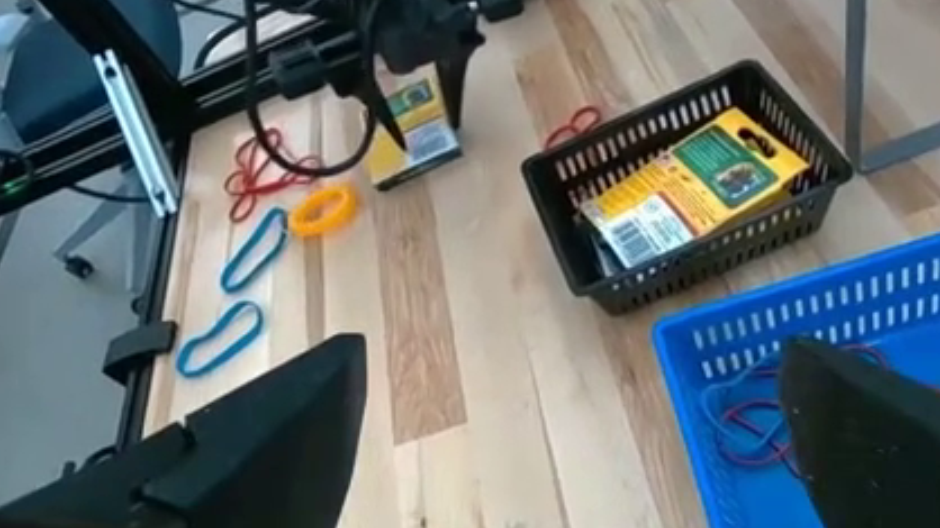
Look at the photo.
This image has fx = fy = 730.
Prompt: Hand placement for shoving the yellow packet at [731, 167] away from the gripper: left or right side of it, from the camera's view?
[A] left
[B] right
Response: [A] left

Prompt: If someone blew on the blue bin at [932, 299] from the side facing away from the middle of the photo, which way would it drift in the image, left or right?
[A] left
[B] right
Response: [A] left

